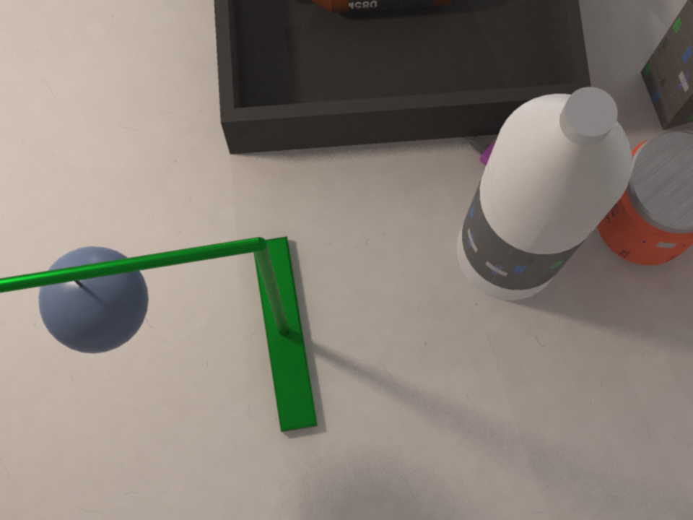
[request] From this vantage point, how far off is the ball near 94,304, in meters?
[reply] 0.637 m
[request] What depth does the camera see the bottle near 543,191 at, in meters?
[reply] 0.664 m
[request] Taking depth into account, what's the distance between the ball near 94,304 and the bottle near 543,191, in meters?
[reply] 0.281 m
